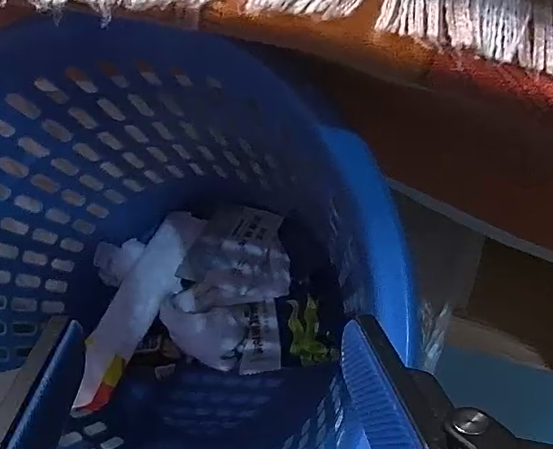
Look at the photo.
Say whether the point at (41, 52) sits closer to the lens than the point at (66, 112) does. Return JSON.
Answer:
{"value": true}
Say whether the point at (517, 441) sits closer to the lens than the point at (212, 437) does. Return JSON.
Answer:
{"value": true}
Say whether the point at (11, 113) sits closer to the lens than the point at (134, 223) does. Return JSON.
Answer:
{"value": true}
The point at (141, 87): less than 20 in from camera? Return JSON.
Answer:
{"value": true}
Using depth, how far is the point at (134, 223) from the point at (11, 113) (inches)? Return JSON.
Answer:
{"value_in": 6.4}
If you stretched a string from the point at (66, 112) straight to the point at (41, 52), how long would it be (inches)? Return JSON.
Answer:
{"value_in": 2.1}
